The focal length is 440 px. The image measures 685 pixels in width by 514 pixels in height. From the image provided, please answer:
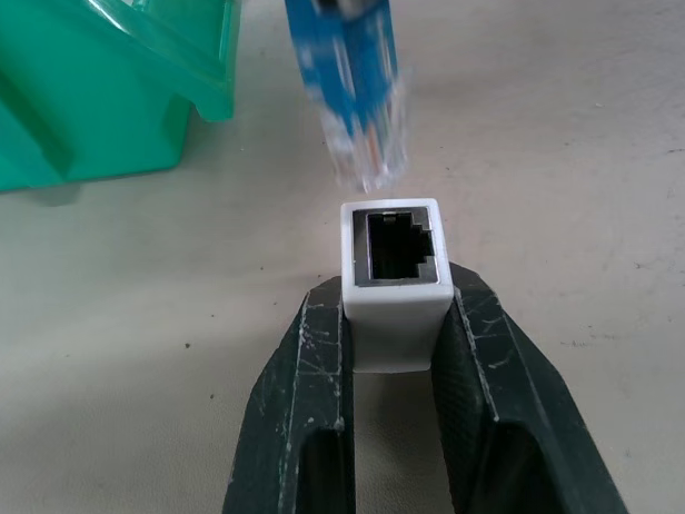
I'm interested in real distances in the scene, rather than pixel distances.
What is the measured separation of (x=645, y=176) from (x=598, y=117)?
2.4 centimetres

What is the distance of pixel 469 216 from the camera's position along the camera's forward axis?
0.112 m

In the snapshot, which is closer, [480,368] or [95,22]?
[480,368]

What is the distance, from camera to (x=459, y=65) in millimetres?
147

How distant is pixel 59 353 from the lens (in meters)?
0.104

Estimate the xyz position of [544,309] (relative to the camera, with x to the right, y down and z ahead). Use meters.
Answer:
(0.045, 0.012, 0.096)

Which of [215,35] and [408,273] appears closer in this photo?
[408,273]

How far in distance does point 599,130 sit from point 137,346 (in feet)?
0.449

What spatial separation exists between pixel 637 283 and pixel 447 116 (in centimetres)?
7.0

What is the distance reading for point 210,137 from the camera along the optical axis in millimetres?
141

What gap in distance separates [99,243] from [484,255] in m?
0.102

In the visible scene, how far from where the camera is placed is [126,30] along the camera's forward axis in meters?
0.091

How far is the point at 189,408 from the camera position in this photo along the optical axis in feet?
0.304

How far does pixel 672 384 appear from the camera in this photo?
0.085 m

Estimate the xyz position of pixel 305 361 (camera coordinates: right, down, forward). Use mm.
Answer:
(-6, 16, 67)

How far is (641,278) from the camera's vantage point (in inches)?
3.87

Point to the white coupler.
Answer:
(394,275)

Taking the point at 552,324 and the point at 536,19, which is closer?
the point at 552,324
